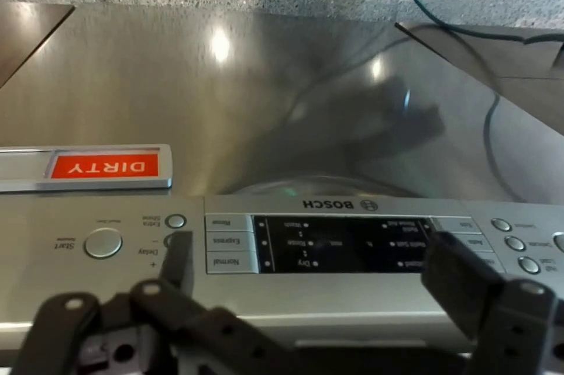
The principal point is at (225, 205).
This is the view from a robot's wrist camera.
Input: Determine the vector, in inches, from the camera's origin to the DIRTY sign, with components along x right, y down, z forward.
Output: (-3.4, -1.1, 12.2)
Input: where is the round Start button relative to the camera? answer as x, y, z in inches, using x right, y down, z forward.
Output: (-2.7, 0.9, 9.6)
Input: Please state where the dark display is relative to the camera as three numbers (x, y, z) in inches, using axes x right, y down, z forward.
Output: (2.7, 1.0, 10.2)
